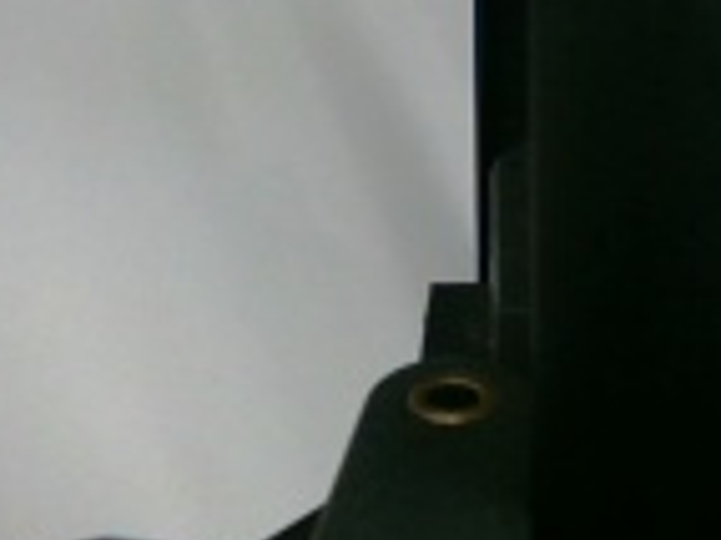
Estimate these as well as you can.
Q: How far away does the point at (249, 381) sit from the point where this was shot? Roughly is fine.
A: around 0.23 meters
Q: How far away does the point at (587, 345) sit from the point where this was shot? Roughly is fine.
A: around 0.06 meters
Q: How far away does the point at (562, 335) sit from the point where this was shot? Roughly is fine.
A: around 0.06 meters
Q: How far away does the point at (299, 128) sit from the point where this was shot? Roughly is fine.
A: around 0.28 meters
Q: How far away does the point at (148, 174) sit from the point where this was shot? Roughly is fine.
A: around 0.26 meters
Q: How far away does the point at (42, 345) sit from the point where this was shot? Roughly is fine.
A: around 0.23 meters
